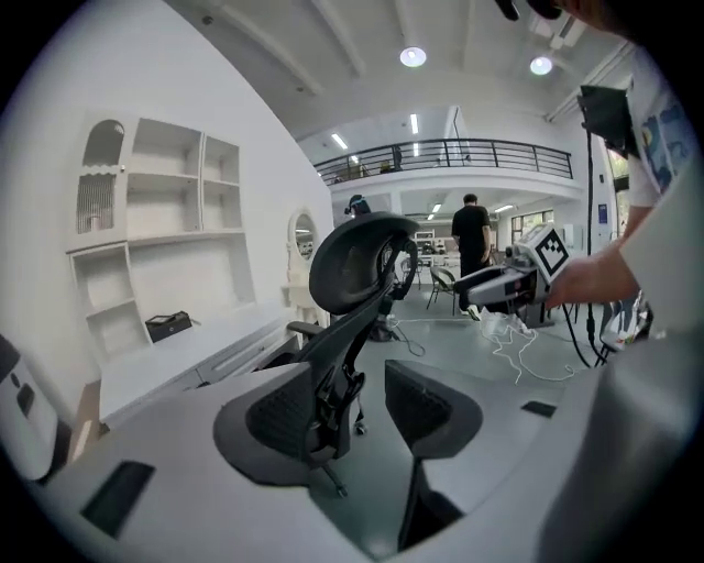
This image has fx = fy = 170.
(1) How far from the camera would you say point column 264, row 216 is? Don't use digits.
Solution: One hundred thirty-five centimetres.
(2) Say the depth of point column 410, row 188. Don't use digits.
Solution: Three hundred seventy-three centimetres.
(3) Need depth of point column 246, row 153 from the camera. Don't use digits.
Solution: One hundred six centimetres.
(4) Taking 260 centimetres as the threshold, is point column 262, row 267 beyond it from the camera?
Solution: No.
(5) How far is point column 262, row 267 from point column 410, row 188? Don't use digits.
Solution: Three hundred ninety-nine centimetres.
